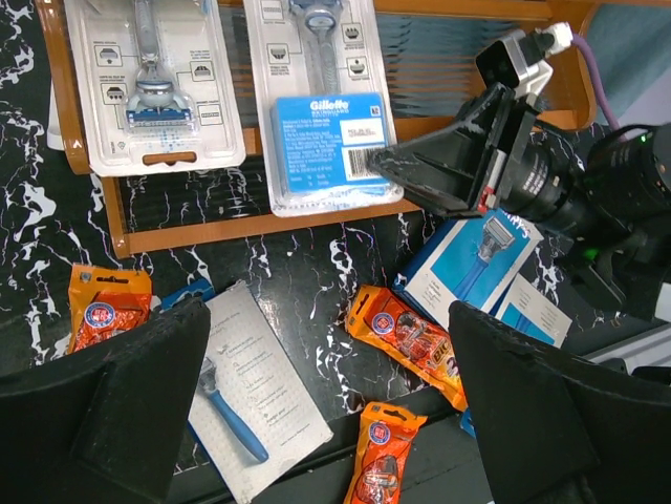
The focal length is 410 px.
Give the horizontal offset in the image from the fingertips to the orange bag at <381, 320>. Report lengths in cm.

With respect to the gripper tips, the lateral displacement of the orange bag at <381, 320> is 5.2 cm right.

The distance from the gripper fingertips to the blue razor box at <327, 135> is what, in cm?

The Euclidean distance from the gripper fingertips to the blue razor box at <327, 135> is 17.9 cm.

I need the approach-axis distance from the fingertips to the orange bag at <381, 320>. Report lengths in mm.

Along where the gripper points, the separation between its tips and the orange bag at <381, 320> is 170 mm.

